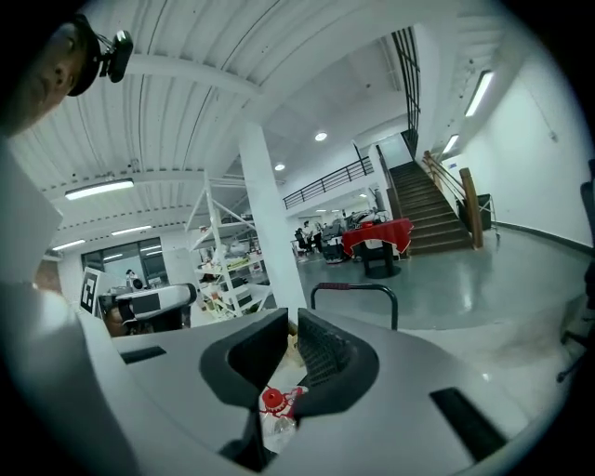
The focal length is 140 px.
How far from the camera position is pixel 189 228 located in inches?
89.76

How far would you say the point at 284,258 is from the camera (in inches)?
57.83

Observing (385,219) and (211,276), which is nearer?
(385,219)

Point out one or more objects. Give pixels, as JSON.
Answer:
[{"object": "water jug", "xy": [271, 403]}]

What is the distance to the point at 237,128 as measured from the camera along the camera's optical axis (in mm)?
1484

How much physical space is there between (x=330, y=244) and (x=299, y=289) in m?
2.104

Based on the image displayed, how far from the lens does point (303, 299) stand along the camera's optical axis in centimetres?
153.9

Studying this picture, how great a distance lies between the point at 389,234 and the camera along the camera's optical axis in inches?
59.10

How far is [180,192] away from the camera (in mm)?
2795

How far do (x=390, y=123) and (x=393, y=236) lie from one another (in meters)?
7.350

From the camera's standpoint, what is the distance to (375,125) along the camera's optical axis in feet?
16.484

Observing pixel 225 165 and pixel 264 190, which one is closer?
pixel 264 190

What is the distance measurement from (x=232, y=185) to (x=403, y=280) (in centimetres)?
236.0

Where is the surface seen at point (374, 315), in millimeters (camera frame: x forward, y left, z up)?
(1139, -752, -704)

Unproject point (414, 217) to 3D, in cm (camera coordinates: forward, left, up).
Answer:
(263.1, -273.1, 55.4)

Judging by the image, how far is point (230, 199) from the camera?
1692 millimetres

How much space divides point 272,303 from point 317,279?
100.4cm

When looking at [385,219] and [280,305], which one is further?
[385,219]
